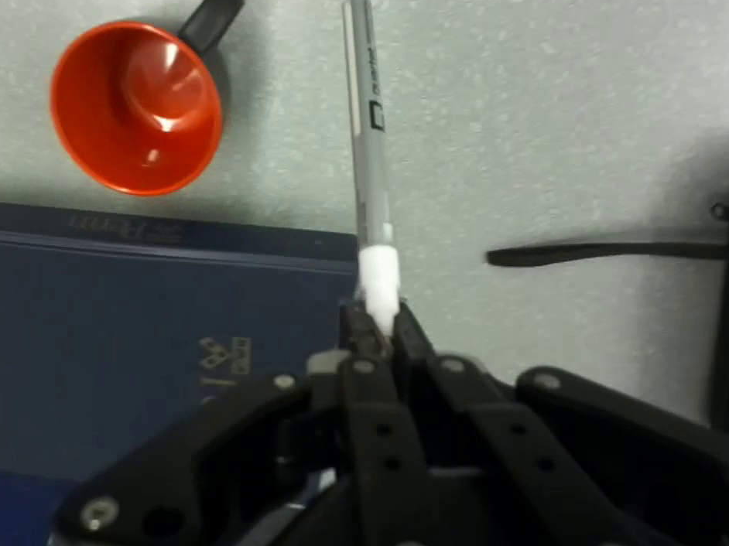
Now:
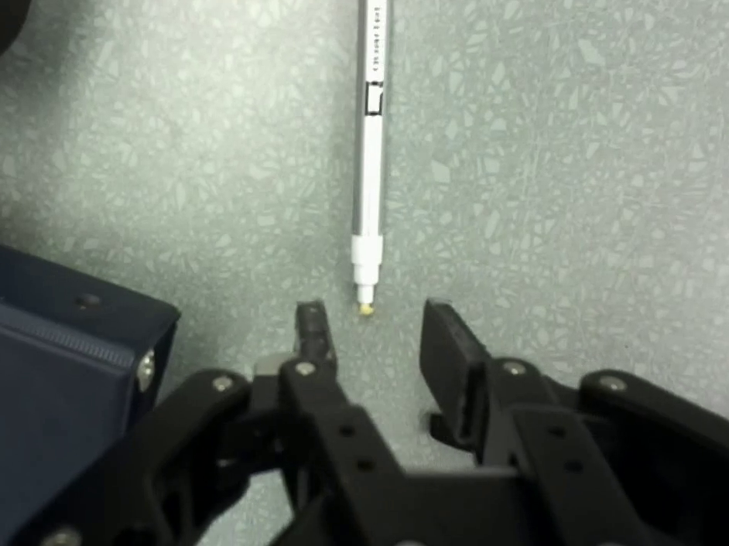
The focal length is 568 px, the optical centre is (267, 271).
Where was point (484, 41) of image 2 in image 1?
[490, 55]
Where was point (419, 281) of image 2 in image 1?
[472, 186]
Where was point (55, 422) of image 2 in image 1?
[321, 303]
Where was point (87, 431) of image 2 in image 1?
[338, 302]
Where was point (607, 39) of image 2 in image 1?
[556, 40]
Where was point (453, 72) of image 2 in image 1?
[475, 74]
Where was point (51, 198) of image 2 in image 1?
[255, 188]
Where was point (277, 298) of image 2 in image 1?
[394, 213]
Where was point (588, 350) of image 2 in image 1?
[569, 200]
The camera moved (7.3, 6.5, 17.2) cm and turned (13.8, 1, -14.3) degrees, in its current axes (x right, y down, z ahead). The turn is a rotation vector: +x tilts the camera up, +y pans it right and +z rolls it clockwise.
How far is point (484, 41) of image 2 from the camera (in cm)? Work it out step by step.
Same point in image 1: (490, 55)
Lens distortion: small
With the camera's turn undone = (490, 55) rotated by (-13.8, -1, 14.3) degrees = (496, 257)
Disparity in y = 257 − 41 = 216 px
Pixels from centre = 257 − 271 = -14 px
Depth = (focal length × move down − pixels from centre × move ahead) / disparity = (568 × 6.5 − (-14) × 17.2) / 216 = (3692 − (-240.8)) / 216 = 3932.8 / 216 = 18.2 cm
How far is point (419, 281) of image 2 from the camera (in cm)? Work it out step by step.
Same point in image 1: (472, 186)
Lens distortion: small
With the camera's turn undone = (472, 186) rotated by (-13.8, -1, 14.3) degrees = (459, 374)
Disparity in y = 374 − 281 = 93 px
Pixels from centre = 374 − 271 = 103 px
Depth = (focal length × move down − pixels from centre × move ahead) / disparity = (568 × 6.5 − 103 × 17.2) / 93 = (3692 − 1771.6) / 93 = 1920.4 / 93 = 20.6 cm
